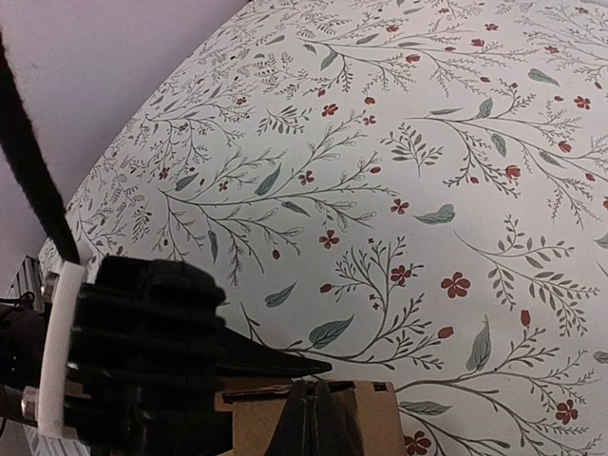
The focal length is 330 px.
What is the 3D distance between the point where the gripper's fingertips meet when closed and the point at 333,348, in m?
0.102

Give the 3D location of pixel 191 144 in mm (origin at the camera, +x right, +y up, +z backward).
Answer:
(-136, 97, -364)

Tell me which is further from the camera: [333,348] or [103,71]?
[103,71]

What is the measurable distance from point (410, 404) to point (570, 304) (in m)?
0.112

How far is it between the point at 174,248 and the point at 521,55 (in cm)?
38.7

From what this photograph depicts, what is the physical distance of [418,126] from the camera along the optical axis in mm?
245

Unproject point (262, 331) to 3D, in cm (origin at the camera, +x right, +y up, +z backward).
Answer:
(-3.0, -7.3, -21.6)

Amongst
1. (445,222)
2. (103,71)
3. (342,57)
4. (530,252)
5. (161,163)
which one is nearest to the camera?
(530,252)

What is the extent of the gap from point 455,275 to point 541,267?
0.056m

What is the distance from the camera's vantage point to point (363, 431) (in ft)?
0.298

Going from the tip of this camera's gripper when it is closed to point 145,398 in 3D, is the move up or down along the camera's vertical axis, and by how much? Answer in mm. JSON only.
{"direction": "up", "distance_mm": 29}

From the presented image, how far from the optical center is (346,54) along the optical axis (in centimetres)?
33.2

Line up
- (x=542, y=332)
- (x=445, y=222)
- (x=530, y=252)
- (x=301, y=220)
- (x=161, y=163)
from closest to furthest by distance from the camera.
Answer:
1. (x=542, y=332)
2. (x=530, y=252)
3. (x=445, y=222)
4. (x=301, y=220)
5. (x=161, y=163)

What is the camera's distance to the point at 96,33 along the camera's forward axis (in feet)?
1.379

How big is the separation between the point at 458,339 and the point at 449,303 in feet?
0.074

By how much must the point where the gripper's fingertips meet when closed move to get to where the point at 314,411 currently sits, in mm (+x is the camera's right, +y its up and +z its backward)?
(1, 5, 20)

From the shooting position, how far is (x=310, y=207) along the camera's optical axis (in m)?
0.250

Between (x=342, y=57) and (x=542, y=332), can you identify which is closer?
(x=542, y=332)

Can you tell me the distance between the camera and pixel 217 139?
34.7 centimetres

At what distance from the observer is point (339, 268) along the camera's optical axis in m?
0.216

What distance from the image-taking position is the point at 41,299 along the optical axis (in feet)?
1.215

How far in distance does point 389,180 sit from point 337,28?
10.36 inches

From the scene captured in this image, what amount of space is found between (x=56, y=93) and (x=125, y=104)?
141 mm

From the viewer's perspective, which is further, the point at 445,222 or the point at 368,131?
the point at 368,131

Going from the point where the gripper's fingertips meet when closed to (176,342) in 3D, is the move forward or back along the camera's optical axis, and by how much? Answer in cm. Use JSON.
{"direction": "back", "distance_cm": 5.0}

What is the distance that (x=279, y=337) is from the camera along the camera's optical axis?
0.209 meters

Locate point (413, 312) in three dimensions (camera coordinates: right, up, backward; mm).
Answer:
(65, -52, -183)
